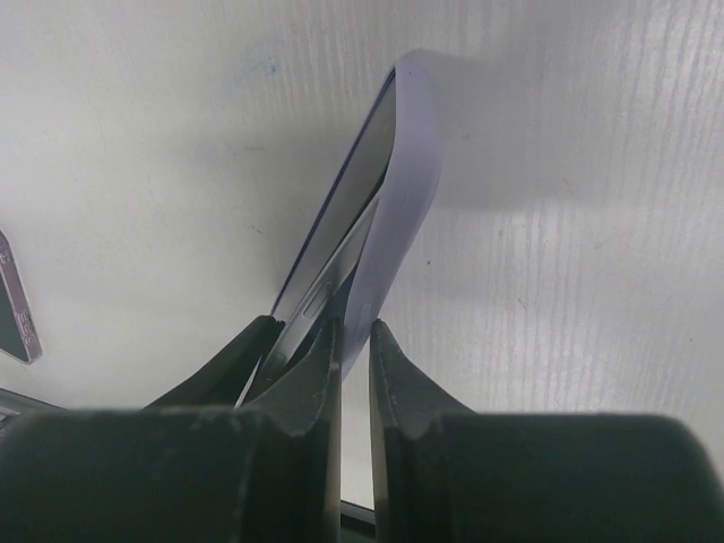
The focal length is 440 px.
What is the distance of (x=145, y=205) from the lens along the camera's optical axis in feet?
0.810

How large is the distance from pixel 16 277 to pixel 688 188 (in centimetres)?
42.9

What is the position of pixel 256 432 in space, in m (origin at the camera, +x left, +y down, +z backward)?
(0.008, 0.012, -0.035)

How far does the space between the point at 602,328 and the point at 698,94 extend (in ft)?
0.298

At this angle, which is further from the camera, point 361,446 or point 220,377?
point 361,446

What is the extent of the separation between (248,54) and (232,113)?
0.027 meters

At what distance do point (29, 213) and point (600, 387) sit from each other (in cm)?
35.6

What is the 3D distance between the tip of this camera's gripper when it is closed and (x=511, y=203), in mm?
77

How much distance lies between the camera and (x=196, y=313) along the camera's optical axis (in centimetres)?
28.0

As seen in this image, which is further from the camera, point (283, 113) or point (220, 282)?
point (220, 282)

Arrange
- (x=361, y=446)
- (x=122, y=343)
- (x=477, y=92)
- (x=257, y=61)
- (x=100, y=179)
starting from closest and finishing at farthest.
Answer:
1. (x=477, y=92)
2. (x=257, y=61)
3. (x=100, y=179)
4. (x=361, y=446)
5. (x=122, y=343)

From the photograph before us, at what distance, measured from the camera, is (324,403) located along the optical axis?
0.081 metres

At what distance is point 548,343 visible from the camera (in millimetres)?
194

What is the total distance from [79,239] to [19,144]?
0.208 ft

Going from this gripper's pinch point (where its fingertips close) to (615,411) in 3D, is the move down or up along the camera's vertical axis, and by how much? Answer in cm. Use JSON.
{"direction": "down", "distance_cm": 4.3}

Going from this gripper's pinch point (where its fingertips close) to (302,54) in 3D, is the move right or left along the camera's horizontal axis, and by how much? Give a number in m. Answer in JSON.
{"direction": "left", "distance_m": 0.022}

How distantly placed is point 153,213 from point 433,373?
17.9 cm

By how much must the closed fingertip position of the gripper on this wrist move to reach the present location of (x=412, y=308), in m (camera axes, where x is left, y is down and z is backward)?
(-0.025, -0.003, -0.063)

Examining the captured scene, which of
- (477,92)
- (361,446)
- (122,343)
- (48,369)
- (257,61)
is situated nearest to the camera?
(477,92)

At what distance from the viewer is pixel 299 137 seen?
0.189 m

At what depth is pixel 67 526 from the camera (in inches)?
1.16

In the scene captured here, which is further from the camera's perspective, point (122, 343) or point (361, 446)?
point (122, 343)

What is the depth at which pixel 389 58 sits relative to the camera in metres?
0.158

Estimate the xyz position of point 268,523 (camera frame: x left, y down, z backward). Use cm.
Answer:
(0.9, 2.2, -4.0)

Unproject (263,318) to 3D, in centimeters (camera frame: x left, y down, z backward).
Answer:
(4.2, 1.7, -18.6)

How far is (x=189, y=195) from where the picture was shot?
0.756ft

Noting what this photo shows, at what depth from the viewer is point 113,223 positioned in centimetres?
26.6
